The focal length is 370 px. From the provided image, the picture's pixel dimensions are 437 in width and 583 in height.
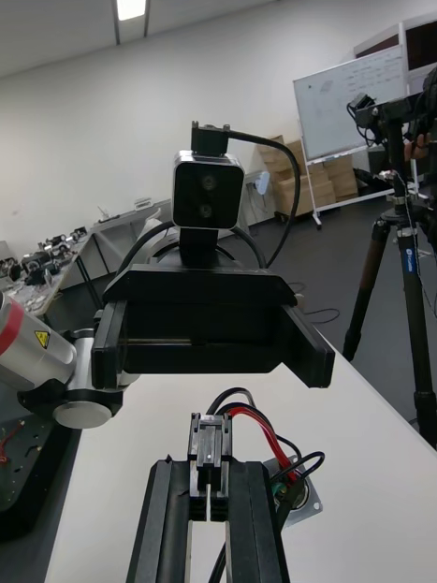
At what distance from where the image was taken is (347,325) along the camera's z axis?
2488 mm

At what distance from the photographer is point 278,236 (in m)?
4.732

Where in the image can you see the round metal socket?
[301, 501]

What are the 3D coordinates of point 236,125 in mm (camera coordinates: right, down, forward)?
(234, -2187, 4852)

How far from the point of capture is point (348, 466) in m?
0.670

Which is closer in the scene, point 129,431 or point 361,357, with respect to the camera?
point 129,431

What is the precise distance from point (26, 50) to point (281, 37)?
3048 mm

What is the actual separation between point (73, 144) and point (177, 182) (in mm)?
5078

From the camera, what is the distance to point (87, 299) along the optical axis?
4514 millimetres

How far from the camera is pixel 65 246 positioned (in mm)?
3914

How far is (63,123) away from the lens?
14.868 feet

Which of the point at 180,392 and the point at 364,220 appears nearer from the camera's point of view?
the point at 180,392

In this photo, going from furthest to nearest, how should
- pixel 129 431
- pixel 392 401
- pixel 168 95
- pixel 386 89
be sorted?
pixel 168 95 > pixel 386 89 > pixel 392 401 > pixel 129 431

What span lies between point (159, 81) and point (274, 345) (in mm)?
5160

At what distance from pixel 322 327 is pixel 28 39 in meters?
4.244

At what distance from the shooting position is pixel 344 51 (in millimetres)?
4813

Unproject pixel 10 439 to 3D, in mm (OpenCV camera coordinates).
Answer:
(-1148, 818, 1993)

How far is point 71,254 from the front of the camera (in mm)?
3675
